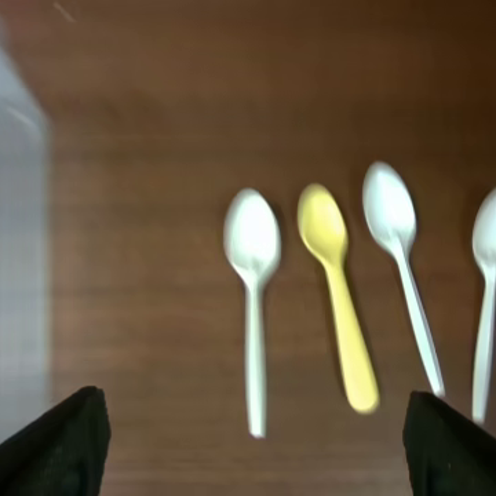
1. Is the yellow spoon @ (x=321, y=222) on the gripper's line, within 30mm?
no
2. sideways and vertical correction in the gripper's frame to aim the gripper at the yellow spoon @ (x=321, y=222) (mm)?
right: 47mm, down: 47mm
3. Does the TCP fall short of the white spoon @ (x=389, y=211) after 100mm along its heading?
yes
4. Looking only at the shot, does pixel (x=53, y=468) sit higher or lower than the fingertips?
lower
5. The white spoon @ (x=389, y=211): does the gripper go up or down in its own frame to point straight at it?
down
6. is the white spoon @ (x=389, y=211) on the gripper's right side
yes
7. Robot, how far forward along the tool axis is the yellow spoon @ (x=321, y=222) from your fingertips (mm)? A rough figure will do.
229mm
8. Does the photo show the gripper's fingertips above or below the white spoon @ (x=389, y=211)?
below
